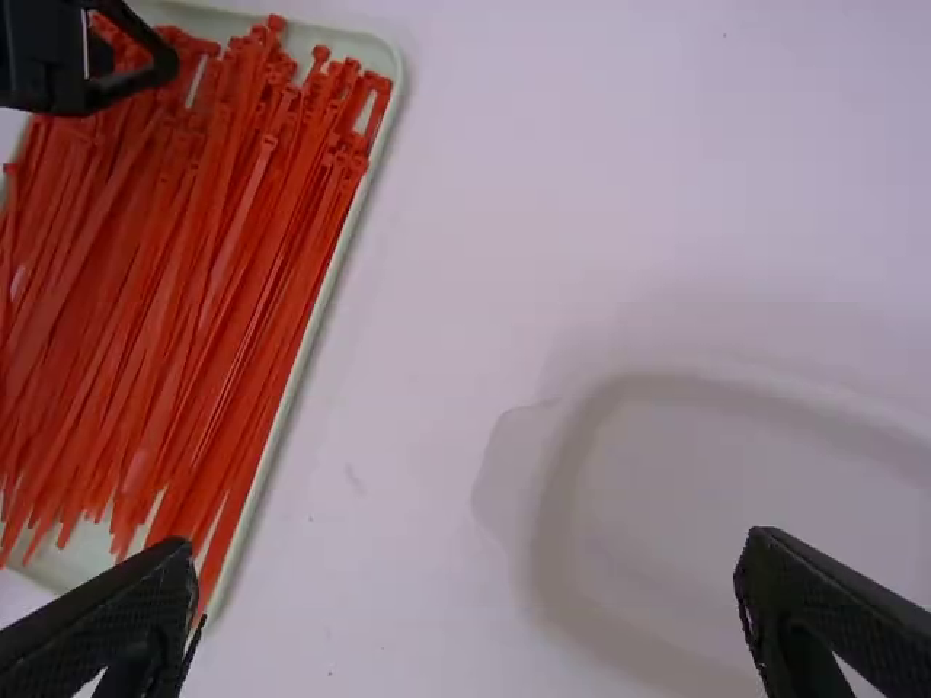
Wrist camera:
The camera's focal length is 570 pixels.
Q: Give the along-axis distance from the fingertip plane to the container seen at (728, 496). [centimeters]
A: 14.2
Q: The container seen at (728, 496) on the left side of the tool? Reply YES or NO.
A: NO
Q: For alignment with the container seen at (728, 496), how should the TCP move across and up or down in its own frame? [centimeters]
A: right: 12.1, then down: 10.3
